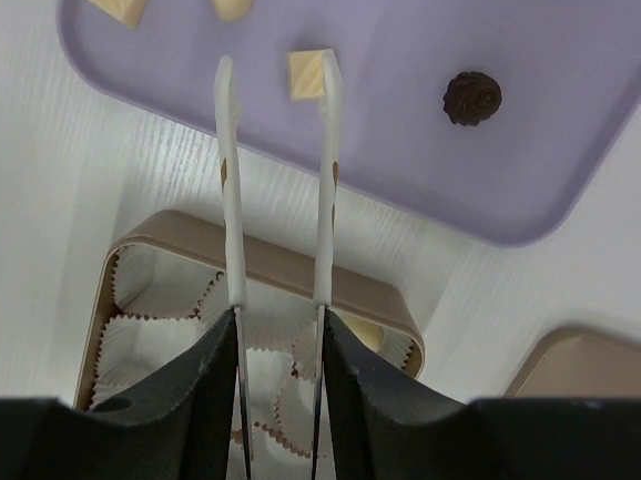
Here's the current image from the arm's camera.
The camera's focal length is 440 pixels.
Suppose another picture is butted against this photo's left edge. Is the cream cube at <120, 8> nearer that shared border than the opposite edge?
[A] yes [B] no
[A]

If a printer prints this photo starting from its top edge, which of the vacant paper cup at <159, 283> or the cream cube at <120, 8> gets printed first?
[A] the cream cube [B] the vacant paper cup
[A]

